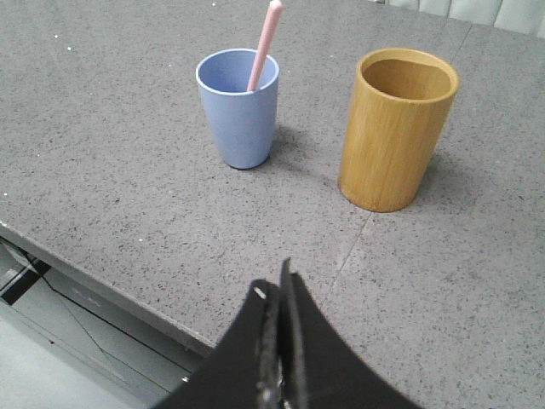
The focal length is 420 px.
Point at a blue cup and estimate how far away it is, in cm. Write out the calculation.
Location: (241, 117)
Edges: (237, 48), (237, 168)
Size in pixels = 168 − 48 = 120 px
True size ≈ 12.0 cm
Depth = focal length × true size ÷ size in pixels = 420 × 12.0 ÷ 120 = 42.0 cm
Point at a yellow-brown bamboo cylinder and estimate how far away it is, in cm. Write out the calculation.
Location: (405, 87)
Edges: (357, 205), (417, 50)
Size in pixels = √((417 − 357)² + (205 − 50)²) = 166 px
True size ≈ 14.8 cm
Depth = focal length × true size ÷ size in pixels = 420 × 14.8 ÷ 166 = 37.4 cm
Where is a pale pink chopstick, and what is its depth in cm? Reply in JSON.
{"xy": [260, 54], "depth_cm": 32.4}
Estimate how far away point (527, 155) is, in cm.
46.3
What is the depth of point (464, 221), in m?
0.402
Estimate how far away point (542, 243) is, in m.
0.385
